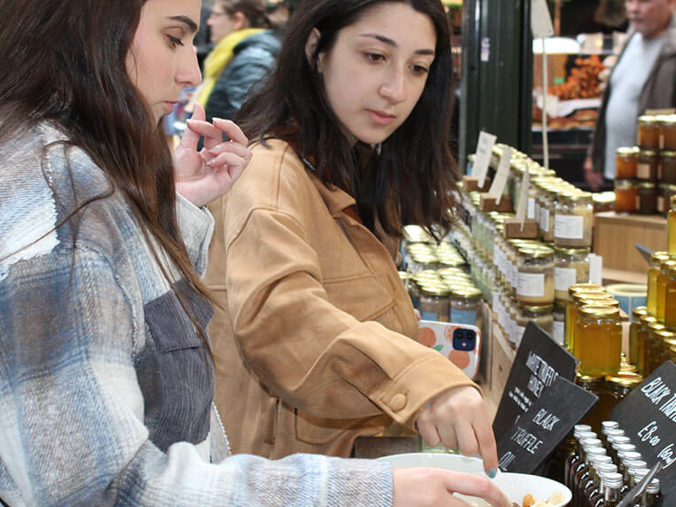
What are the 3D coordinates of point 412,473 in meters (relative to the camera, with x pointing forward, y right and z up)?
(1.20, 0.09, -0.25)

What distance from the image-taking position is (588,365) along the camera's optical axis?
2269 mm

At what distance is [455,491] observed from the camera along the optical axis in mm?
1197

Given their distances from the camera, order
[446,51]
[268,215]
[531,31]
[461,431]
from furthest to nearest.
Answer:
[531,31] > [446,51] > [268,215] > [461,431]

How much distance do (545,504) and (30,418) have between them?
981 mm

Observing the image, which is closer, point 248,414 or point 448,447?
point 448,447

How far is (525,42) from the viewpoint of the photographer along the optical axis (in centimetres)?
452

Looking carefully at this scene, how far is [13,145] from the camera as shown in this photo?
1.14m

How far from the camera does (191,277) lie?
131 centimetres

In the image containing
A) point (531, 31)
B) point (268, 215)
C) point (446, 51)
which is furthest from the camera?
point (531, 31)

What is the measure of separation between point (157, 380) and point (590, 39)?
868 centimetres

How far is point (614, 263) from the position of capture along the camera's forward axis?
427 cm

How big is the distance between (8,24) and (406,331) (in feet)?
4.22

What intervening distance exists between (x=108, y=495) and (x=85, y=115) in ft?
1.42

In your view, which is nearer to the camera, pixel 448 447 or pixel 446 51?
pixel 448 447

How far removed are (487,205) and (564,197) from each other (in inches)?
22.5

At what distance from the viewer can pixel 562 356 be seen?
6.62ft

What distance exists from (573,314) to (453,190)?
489 mm

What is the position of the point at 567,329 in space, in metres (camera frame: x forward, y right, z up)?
(2.65, 0.59, -0.19)

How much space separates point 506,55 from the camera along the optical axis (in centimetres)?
453

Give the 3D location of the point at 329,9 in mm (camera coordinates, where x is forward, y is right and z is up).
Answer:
(2291, -17, 533)

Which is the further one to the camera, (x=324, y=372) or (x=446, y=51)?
(x=446, y=51)

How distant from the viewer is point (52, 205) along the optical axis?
1.10 metres
